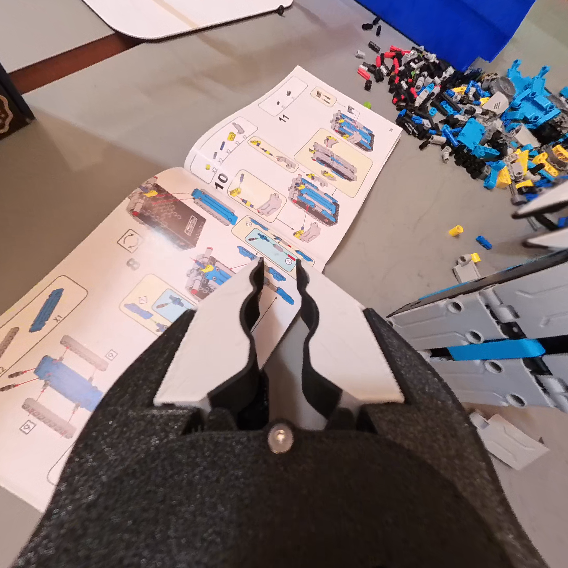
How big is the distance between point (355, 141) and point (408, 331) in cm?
18.5

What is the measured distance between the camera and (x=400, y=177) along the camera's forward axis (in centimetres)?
23.4

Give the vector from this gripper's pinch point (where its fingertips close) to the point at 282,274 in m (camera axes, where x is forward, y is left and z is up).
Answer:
(0.005, 0.001, -0.008)

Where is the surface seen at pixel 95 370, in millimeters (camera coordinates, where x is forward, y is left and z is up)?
(122, 96, -44)

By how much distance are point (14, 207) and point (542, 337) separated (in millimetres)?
278

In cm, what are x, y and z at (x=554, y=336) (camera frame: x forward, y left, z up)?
(9.5, -10.8, -2.1)

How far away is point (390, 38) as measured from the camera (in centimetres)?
32.0

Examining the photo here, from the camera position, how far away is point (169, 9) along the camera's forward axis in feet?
0.74

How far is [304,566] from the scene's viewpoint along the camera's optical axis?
3.6 centimetres

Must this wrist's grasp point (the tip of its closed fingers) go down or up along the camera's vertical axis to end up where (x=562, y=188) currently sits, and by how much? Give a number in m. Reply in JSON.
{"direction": "up", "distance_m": 0.056}

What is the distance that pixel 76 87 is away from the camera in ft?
0.58

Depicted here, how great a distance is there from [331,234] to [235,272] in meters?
0.08

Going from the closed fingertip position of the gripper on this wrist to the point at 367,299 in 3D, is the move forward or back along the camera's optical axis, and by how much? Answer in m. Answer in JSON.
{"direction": "forward", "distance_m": 0.027}

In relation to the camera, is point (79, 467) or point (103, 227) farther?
point (103, 227)

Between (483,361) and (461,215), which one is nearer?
(483,361)

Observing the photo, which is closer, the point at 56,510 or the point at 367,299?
the point at 56,510

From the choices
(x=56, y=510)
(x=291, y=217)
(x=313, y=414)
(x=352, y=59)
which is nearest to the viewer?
(x=56, y=510)

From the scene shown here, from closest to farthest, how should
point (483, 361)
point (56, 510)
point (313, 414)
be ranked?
point (56, 510) → point (483, 361) → point (313, 414)

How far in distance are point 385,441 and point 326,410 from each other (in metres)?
0.03

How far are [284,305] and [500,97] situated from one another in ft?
1.34

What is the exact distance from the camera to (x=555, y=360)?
9.2 centimetres

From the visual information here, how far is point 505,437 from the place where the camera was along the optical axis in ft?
0.50

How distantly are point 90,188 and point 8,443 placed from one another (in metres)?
0.14

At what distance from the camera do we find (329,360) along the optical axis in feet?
0.24

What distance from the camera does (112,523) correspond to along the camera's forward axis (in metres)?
0.04

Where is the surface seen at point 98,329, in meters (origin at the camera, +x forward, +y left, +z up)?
(0.127, 0.098, -0.024)

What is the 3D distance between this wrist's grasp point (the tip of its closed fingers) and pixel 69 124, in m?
0.18
